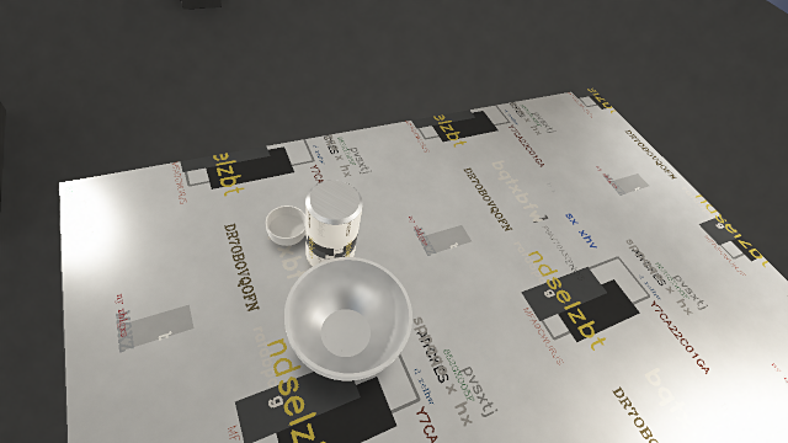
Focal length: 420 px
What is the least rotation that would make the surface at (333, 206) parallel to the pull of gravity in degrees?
90

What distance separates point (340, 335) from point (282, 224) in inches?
7

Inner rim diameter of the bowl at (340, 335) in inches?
5

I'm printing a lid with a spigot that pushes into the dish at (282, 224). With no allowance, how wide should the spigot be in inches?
2

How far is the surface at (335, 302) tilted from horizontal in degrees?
38

